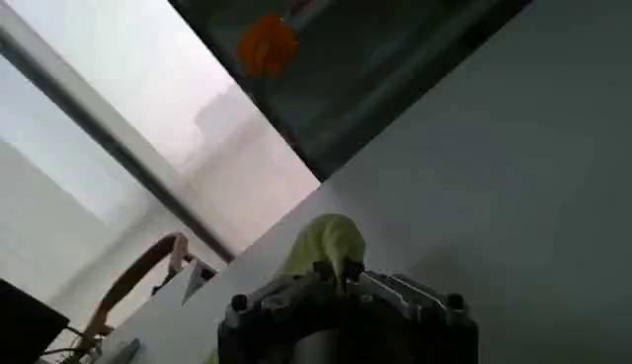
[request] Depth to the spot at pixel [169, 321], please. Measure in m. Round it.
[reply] 0.62 m
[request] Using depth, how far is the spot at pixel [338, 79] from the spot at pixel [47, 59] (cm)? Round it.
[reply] 132 cm
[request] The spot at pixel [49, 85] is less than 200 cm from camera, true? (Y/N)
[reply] Y
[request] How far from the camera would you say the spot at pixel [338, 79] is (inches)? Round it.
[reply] 58 in
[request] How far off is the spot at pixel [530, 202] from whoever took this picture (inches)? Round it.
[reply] 11 in
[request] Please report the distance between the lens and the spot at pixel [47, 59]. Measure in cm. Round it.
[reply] 147 cm
